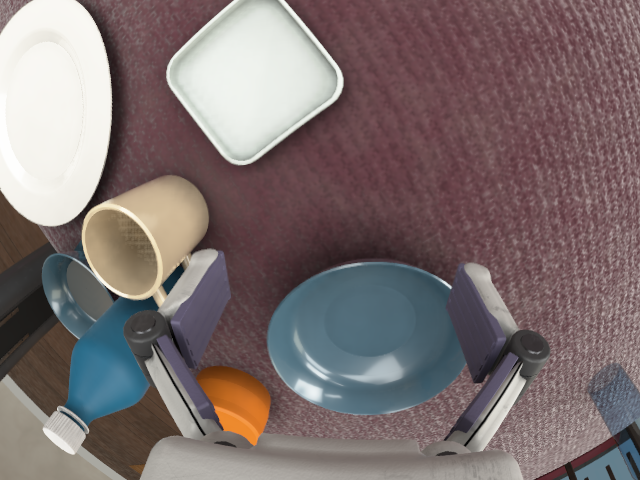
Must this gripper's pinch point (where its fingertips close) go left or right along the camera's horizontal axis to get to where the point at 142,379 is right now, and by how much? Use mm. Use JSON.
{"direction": "left", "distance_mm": 140}

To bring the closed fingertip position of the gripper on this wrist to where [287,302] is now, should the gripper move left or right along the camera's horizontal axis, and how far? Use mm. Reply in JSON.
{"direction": "left", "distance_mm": 35}

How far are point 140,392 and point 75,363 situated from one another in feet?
0.18

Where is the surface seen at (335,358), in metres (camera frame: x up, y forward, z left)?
(-0.122, 0.321, -0.016)

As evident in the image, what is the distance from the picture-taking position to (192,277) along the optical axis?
11.2 cm

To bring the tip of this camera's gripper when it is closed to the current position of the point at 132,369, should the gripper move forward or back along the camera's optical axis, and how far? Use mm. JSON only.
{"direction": "forward", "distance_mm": 60}

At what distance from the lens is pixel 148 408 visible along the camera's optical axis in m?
1.71

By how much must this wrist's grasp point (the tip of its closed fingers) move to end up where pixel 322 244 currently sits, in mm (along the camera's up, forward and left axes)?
(13, 146, 6)

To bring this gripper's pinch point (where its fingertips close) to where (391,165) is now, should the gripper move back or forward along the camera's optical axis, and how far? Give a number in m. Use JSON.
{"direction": "forward", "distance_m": 0.112}

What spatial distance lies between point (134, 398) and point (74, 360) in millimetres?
53

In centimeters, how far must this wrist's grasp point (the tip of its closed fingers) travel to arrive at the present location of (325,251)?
14.8

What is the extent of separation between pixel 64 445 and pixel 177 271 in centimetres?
19.1

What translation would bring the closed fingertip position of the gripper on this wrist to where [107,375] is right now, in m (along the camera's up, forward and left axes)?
(-0.077, 0.044, 0.156)

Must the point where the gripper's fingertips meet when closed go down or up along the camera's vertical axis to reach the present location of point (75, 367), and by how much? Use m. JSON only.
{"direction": "down", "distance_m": 0.074}

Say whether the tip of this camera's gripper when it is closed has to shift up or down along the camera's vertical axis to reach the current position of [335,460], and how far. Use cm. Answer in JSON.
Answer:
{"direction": "down", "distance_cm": 2.2}

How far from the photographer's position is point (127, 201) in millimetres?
194

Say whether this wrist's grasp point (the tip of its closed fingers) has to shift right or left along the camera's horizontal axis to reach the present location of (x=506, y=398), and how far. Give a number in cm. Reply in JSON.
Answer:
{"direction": "right", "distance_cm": 4.5}

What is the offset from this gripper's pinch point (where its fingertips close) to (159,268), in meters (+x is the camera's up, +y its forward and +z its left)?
(-0.002, 0.064, 0.115)

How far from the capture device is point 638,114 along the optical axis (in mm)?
192

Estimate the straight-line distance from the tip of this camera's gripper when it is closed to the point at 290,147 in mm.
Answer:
149
